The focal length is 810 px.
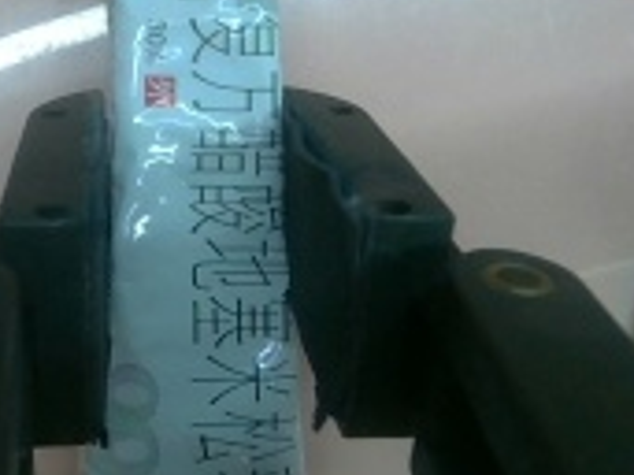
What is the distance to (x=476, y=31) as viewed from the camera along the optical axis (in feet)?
0.396

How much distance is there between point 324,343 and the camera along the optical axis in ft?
0.270

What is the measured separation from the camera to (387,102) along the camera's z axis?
117 millimetres

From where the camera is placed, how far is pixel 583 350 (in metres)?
0.067

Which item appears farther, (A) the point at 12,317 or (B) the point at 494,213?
(B) the point at 494,213

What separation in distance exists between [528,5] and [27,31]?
7.1 centimetres

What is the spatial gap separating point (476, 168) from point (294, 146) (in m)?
0.038

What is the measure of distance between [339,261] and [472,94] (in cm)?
5.1

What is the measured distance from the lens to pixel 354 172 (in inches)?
3.15

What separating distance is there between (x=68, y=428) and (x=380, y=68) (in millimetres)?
67

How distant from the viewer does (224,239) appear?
0.092 metres

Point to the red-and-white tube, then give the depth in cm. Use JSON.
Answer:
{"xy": [194, 250], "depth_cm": 9.1}

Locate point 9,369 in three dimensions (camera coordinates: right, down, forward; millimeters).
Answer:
(-24, 10, 60)

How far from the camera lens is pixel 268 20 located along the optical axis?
0.317ft

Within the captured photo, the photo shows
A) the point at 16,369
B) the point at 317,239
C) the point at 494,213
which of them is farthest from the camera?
the point at 494,213

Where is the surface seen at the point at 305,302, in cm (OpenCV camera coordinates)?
(-0.2, 0.7, 8.7)

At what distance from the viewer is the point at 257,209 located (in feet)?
0.304

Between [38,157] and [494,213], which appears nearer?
[38,157]
